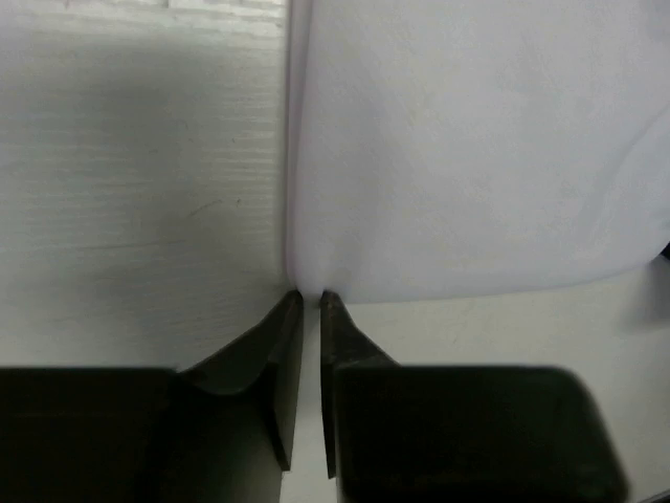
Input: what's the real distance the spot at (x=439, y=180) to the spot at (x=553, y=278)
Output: Somewhere around 3.5 in.
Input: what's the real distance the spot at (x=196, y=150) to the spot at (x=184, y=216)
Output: Somewhere around 0.8 in.
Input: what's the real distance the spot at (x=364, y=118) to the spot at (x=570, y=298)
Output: Somewhere around 6.0 in.
